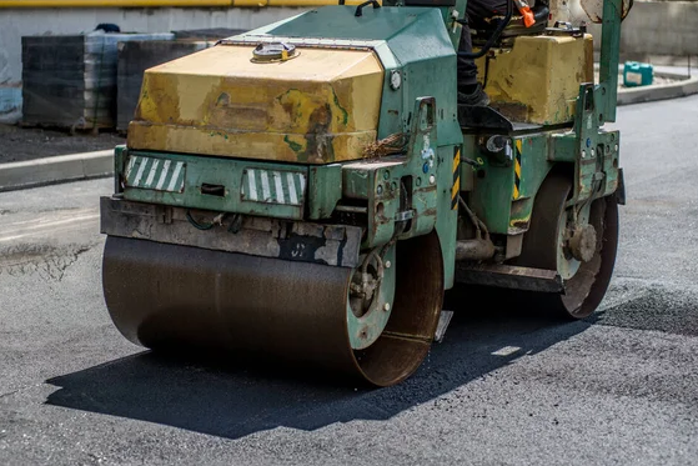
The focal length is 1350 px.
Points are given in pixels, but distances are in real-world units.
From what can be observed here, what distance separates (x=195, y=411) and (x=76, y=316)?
184 cm

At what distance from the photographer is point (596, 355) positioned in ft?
22.1

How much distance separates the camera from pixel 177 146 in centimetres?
589

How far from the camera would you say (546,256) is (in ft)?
24.0

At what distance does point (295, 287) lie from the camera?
5703 mm

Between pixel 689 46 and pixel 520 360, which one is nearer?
pixel 520 360

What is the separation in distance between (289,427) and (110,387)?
3.16ft

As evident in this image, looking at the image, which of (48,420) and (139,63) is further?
(139,63)

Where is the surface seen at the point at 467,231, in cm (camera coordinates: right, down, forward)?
(62, -1, 702)

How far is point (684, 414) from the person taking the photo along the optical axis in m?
5.76

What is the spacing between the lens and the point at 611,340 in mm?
7045

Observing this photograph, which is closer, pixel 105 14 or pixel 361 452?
pixel 361 452

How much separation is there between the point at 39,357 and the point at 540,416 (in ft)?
7.95

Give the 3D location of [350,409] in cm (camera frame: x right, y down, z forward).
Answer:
(1, 75, 573)

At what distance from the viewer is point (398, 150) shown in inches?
234

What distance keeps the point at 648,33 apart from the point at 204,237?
22931 mm

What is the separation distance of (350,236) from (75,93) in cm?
882

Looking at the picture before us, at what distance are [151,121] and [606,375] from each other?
7.95ft

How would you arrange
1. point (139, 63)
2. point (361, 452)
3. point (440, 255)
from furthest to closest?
point (139, 63) > point (440, 255) > point (361, 452)

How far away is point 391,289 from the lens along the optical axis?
624cm

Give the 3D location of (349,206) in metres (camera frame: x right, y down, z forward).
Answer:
(0.00, -0.11, 5.69)

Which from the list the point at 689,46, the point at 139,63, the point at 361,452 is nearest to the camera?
the point at 361,452

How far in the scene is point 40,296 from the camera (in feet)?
25.2
